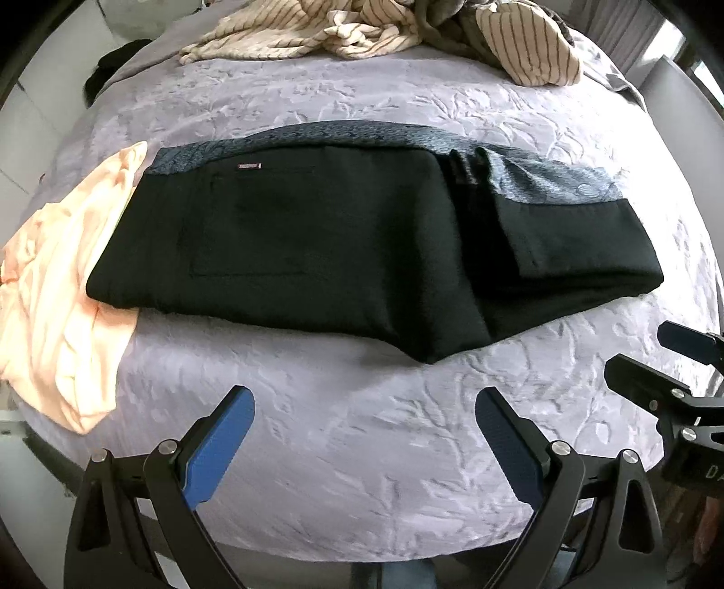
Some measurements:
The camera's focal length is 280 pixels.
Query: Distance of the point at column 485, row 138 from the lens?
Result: Approx. 24.8 cm.
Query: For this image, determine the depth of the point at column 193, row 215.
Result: Approx. 20.2 cm.
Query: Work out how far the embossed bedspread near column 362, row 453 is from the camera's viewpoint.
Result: Approx. 18.1 cm.
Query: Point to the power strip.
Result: Not in view.
